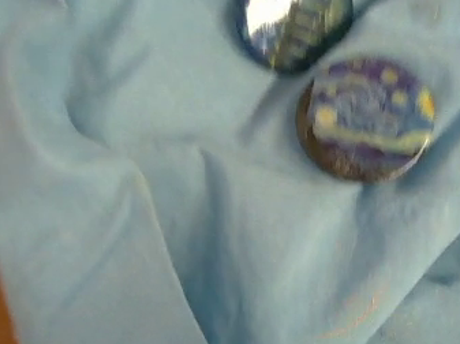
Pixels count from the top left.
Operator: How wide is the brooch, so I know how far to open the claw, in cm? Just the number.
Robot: 4.4
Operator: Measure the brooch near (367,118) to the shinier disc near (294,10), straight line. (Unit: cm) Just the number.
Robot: 5.3
